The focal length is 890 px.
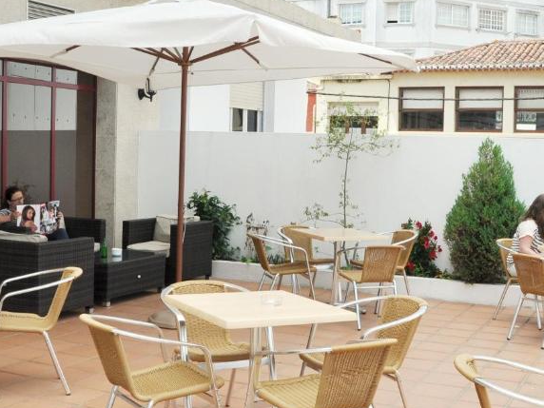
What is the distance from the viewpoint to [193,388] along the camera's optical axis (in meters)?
4.61

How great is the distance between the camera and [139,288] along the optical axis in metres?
9.75

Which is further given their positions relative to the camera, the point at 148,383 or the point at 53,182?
the point at 53,182

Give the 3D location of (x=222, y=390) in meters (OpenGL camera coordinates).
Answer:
(-0.35, -1.30, -6.18)

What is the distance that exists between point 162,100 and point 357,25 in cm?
3189

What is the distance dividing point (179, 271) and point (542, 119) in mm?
23777

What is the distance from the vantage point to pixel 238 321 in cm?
451

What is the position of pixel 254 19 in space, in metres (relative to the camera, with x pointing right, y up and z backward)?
(-0.13, 1.32, -6.36)

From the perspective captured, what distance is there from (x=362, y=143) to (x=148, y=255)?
315cm

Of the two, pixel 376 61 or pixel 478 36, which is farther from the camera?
pixel 478 36

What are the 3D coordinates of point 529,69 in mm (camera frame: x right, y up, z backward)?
(8086, 4215, -27967)

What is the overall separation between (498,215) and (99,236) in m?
4.61

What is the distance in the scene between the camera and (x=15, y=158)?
1064cm

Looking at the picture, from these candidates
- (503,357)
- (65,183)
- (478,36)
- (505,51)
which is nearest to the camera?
(503,357)

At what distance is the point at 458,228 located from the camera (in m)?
10.4

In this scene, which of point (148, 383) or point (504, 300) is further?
point (504, 300)

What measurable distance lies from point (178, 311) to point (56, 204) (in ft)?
14.7

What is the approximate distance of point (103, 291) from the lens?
364 inches

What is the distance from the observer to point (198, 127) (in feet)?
48.5

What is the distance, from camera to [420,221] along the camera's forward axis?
11.0 m

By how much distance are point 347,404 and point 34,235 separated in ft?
16.4

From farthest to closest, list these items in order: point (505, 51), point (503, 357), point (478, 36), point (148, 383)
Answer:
point (478, 36) → point (505, 51) → point (503, 357) → point (148, 383)

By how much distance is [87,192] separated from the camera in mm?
12221
